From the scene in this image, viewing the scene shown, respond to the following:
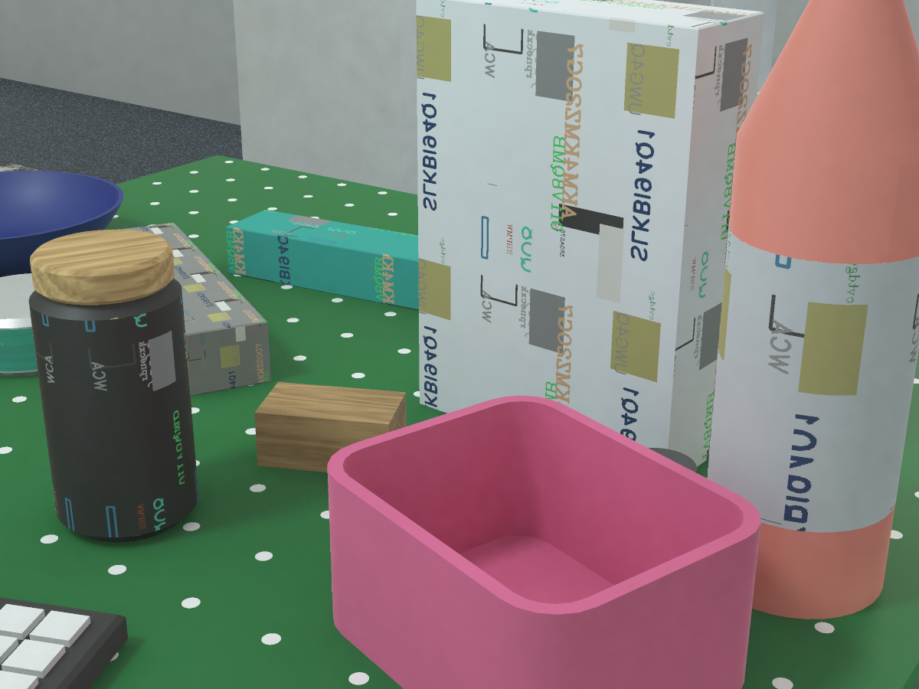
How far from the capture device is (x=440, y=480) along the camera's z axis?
1.787 ft

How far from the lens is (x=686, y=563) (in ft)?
1.435

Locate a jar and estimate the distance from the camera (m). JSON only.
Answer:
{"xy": [114, 383], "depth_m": 0.543}

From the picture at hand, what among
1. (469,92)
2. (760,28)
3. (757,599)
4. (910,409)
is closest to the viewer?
(757,599)

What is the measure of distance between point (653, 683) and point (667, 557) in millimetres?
75

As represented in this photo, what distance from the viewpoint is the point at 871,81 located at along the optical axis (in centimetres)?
45.5

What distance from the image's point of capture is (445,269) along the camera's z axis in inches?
26.36

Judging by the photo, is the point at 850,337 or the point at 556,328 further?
the point at 556,328

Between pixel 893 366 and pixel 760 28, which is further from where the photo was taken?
pixel 760 28

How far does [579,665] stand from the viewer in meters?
0.419

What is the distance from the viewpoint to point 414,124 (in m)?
2.330

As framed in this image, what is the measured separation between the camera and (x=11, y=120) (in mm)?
4694

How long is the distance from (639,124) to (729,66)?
0.151ft

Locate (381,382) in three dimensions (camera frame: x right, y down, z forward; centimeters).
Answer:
(-4.4, 2.1, 73.8)

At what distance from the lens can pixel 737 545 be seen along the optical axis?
17.72 inches

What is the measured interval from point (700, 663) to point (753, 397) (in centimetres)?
10.5

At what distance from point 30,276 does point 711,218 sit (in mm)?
425

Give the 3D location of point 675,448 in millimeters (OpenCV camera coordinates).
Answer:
(102, 49, 620)
